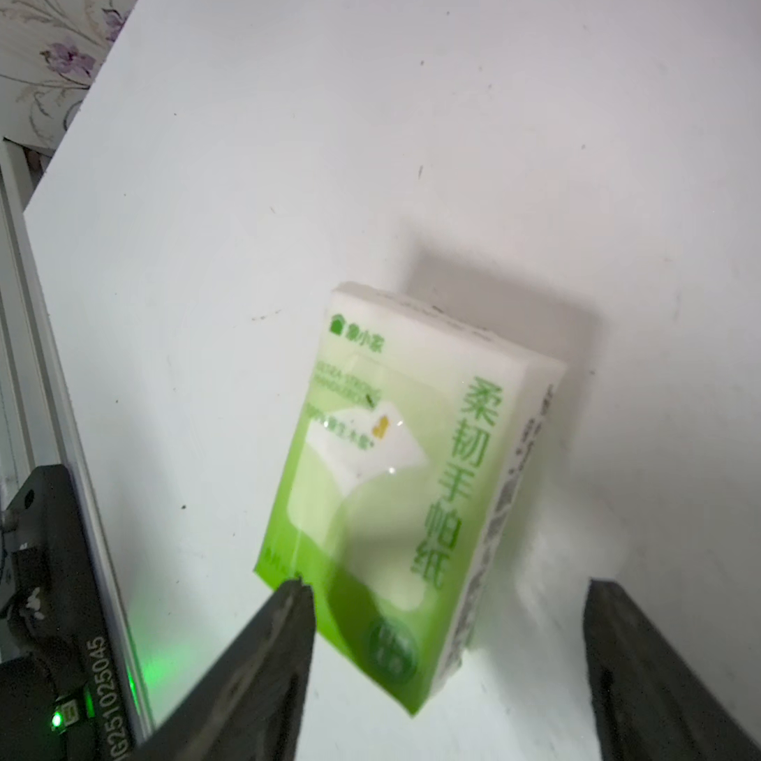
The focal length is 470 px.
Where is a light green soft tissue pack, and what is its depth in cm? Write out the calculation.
Pixel: (429, 401)
Edges: (334, 645), (452, 319)
Apparent size = √((452 - 334)² + (645 - 319)²) = 347 px
Actual size ≈ 6.9 cm
Distance = focal length × actual size / apparent size = 470 × 6.9 / 347 = 9.3 cm
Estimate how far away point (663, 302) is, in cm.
9.8
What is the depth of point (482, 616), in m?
0.112
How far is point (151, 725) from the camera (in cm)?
16.9
